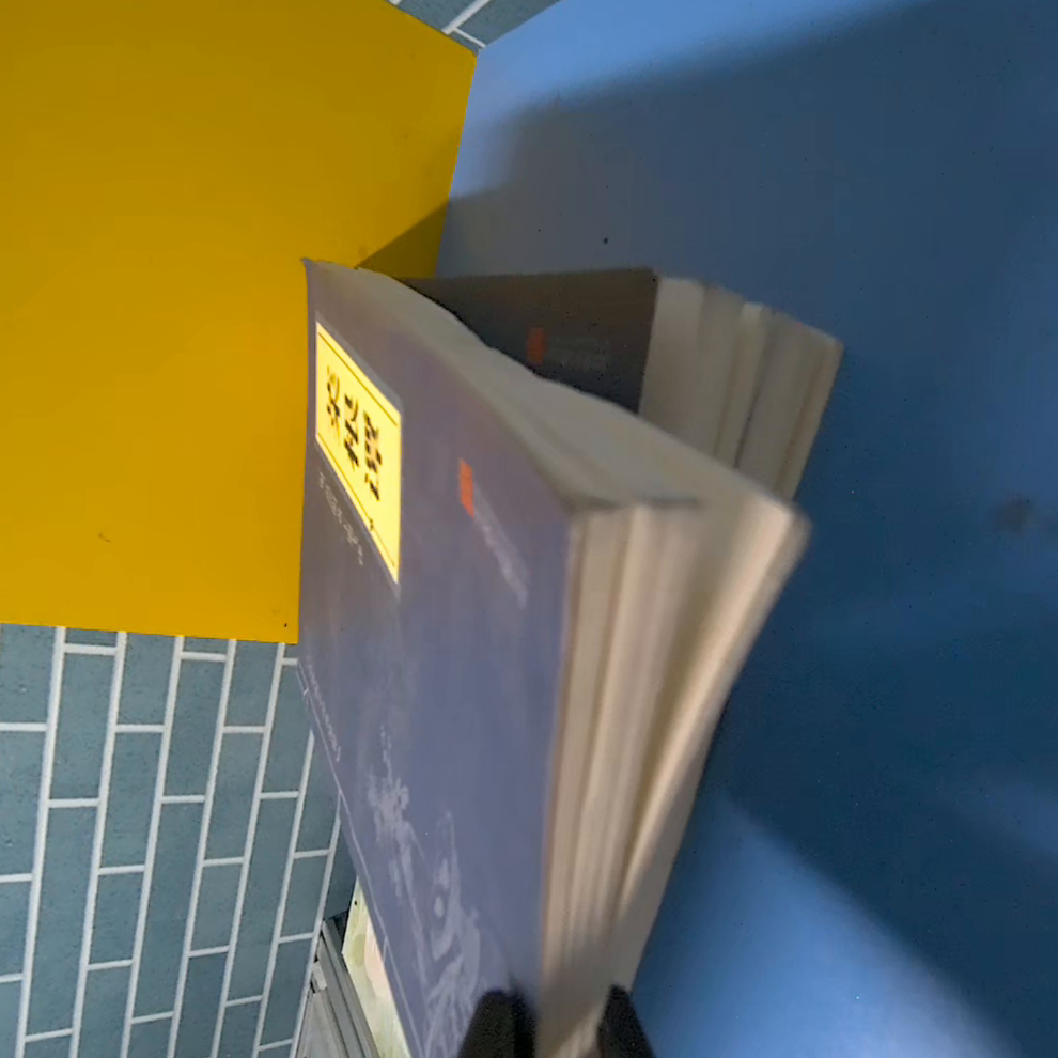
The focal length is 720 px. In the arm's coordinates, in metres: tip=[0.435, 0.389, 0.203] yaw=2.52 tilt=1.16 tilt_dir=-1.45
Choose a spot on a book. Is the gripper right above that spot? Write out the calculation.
Book: pixel (650, 340)
Going straight down, the gripper lands at: (753, 989)
Error right in the image ≈ 0.028 m (measured in the arm's xy plane; from this camera angle, the point appears left of the landing spot)
Error up in the image ≈ 0.081 m
Image right, in the arm's axes = (cos(yaw), sin(yaw)) = (cos(2.52), sin(2.52)) = (-0.813, 0.582)
Image up, in the arm's axes = (-sin(yaw), cos(yaw)) = (-0.582, -0.813)
Move = error right × image right + error up × image up = 0.028 × (-0.813, 0.582) + 0.081 × (-0.582, -0.813) = (-0.070, -0.050) m
Target = tip + move = (0.435, 0.389) + (-0.070, -0.050) = (0.365, 0.339) m
Distance to move = √((-0.070)² + (-0.050)²) = 0.086 m
Lined up (within 0.02 m)? 0.086 ≥ 0.02, so no
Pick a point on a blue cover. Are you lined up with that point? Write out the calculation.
Blue cover: pixel (444, 861)
Going straight down, the gripper lands at: (753, 989)
Error right in the image ≈ -0.022 m
Error up in the image ≈ 0.019 m
Image right, in the arm's axes = (cos(yaw), sin(yaw)) = (cos(2.52), sin(2.52)) = (-0.813, 0.582)
Image up, in the arm's axes = (-sin(yaw), cos(yaw)) = (-0.582, -0.813)
Move = error right × image right + error up × image up = -0.022 × (-0.813, 0.582) + 0.019 × (-0.582, -0.813) = (0.007, -0.028) m
Target = tip + move = (0.435, 0.389) + (0.007, -0.028) = (0.442, 0.361) m
Distance to move = √(0.007² + (-0.028)²) = 0.029 m
Lined up (within 0.02 m)? 0.029 ≥ 0.02, so no
